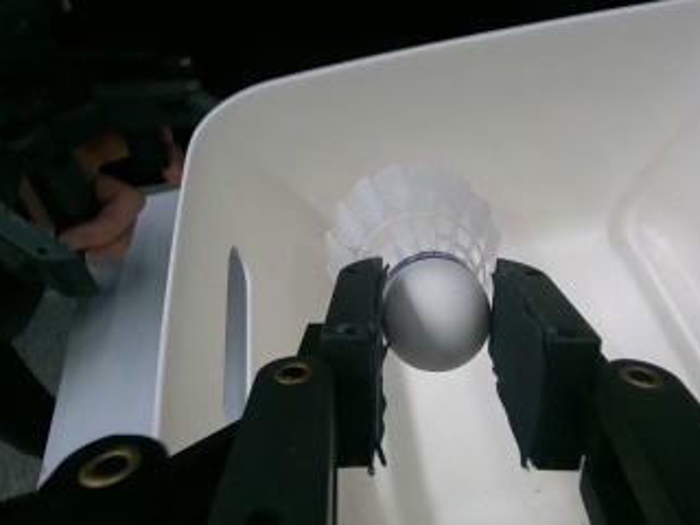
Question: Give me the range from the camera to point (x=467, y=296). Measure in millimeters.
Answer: 100

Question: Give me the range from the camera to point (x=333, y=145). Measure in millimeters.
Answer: 231

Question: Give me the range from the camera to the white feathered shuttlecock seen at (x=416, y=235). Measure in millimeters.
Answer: 127

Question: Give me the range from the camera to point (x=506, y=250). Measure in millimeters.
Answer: 300

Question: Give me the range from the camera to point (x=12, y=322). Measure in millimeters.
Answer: 284

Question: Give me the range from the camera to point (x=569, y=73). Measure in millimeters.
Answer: 214

